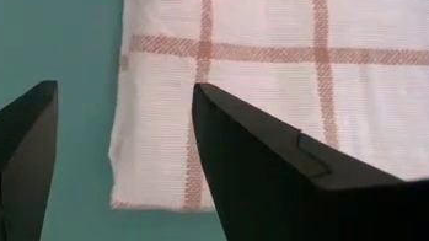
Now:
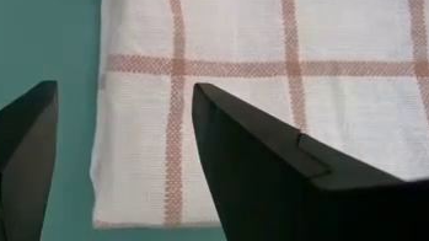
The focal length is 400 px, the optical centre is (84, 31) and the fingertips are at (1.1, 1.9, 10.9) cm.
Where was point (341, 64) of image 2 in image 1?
[372, 52]
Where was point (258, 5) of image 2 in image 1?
out of view
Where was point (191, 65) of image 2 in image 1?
[217, 48]
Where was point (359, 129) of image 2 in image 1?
[389, 120]
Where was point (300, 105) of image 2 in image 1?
[328, 92]
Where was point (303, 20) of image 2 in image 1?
[334, 5]
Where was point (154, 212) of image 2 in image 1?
[173, 195]
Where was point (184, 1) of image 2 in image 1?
out of view
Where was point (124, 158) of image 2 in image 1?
[145, 139]
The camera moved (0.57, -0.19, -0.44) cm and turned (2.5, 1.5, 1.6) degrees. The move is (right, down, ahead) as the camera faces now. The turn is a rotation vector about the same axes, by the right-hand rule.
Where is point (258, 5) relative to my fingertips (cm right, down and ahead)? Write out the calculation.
In image 1: out of view, so can't triangulate
Depth by eye ≈ 19.0 cm
Right of the camera = (x − centre x) × depth ÷ focal length = (258 − 84) × 19.0 ÷ 400 = 8.3 cm
Down from the camera = (y − centre y) × depth ÷ focal length = (5 − 31) × 19.0 ÷ 400 = -1.2 cm
From the fingertips = (right, down, depth) − fingertips = (8.3, -1.2, 19.0) − (1.1, 1.9, 10.9) = (7.2, -3.1, 8.1) cm
Is that point where the fingertips would close? no
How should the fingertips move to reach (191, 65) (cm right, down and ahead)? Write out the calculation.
In image 1: (217, 48)
Lens distortion: small, but the shift is too small to rely on once the turn is undone
Depth by eye ≈ 18.1 cm
Right of the camera = (x − centre x) × depth ÷ focal length = (191 − 84) × 18.1 ÷ 400 = 4.8 cm
Down from the camera = (y − centre y) × depth ÷ focal length = (65 − 31) × 18.1 ÷ 400 = 1.5 cm
From the fingertips = (right, down, depth) − fingertips = (4.8, 1.5, 18.1) − (1.1, 1.9, 10.9) = (3.7, -0.4, 7.2) cm
Is that point where the fingertips would close? no
